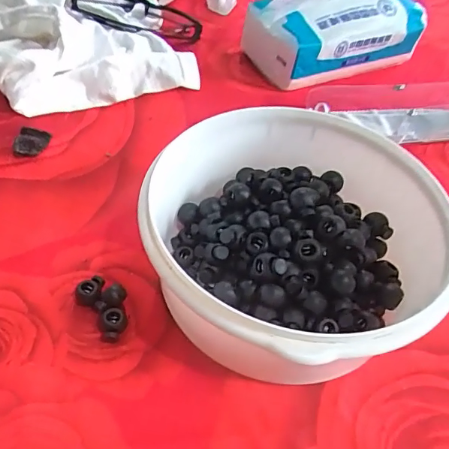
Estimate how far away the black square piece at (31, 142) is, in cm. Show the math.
Endpoints: (13, 142), (50, 142)
Actual size ≈ 2.9 cm
Size in the image = 50 − 13 = 37 px
Focal length ≈ 440 px
Distance from the camera = focal length × actual size / size in the image = 440 × 2.9 / 37 = 34.5 cm
